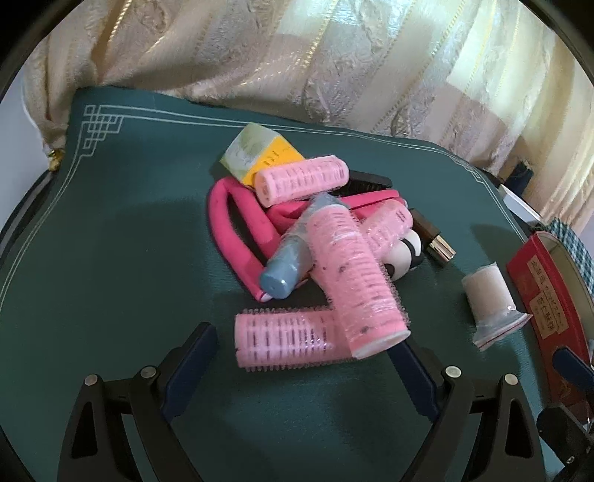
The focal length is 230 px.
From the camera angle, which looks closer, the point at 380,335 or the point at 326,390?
the point at 380,335

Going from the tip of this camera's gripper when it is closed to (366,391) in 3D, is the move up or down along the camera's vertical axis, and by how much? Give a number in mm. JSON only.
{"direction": "down", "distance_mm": 38}

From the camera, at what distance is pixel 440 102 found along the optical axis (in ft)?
0.970

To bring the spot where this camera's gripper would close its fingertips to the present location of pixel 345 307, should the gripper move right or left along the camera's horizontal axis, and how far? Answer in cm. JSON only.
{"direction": "right", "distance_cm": 1.8}

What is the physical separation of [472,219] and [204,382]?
13.11 inches

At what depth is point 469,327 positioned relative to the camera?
138 millimetres

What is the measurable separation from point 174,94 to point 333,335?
389 millimetres

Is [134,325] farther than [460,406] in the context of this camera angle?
Yes

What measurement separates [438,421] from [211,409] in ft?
0.333

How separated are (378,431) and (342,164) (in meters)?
0.184

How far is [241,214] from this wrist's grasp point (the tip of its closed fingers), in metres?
0.085

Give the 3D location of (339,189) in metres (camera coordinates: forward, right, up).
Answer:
(0.186, 0.034, 0.061)

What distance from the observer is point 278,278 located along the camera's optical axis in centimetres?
10.8

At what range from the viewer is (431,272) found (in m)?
0.168

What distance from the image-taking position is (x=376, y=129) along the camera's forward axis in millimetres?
348

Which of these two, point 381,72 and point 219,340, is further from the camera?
point 381,72

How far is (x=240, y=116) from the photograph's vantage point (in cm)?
30.0

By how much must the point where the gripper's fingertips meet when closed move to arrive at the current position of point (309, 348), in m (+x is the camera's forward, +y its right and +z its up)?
(-0.035, 0.005, -0.004)

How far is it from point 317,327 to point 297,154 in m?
0.126

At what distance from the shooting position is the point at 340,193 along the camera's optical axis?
18.7cm

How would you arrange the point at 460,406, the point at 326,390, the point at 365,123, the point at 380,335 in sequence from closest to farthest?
the point at 460,406 < the point at 380,335 < the point at 326,390 < the point at 365,123

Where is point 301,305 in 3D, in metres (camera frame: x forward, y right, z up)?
(0.136, 0.001, -0.027)

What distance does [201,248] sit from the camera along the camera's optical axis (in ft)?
0.500

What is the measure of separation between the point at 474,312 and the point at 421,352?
0.102 meters

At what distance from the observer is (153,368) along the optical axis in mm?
68

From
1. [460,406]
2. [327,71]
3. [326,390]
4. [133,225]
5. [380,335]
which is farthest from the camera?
[327,71]

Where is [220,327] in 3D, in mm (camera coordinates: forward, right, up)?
(121, -45, -38)
